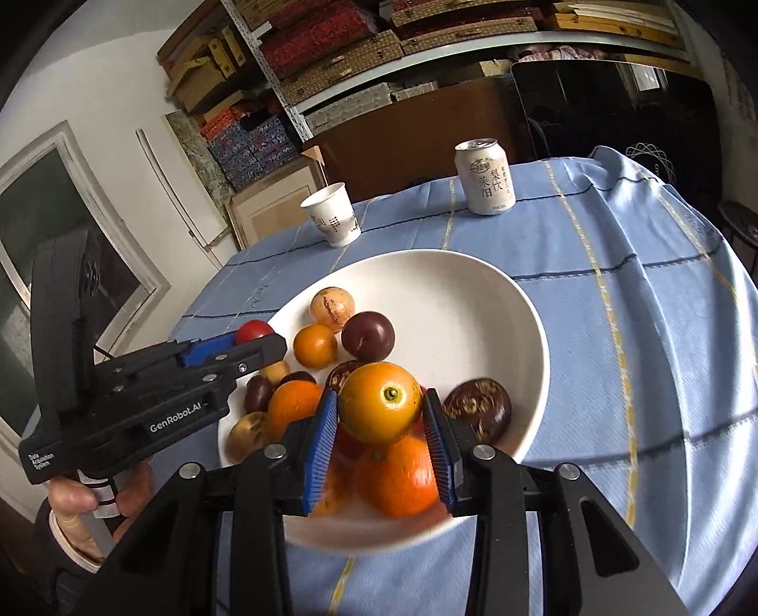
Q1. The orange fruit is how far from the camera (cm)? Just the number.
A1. 11.0

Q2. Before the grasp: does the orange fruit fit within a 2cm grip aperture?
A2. No.

